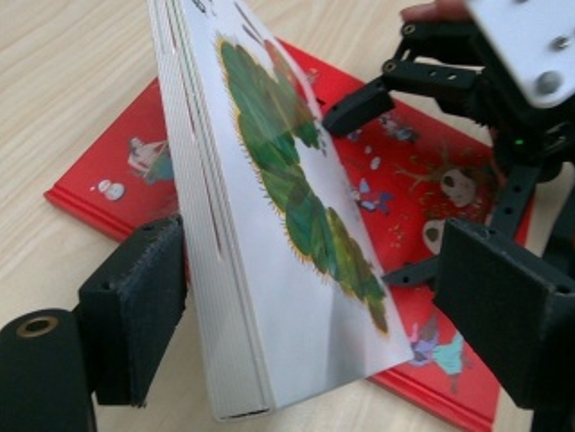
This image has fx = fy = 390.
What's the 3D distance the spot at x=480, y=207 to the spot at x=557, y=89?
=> 12.8 cm
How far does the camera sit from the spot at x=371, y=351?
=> 15.3 cm
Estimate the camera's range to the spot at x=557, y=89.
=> 12.4 cm
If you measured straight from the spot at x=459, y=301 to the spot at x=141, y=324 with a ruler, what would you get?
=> 7.1 cm
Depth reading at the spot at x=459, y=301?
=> 9.3 cm
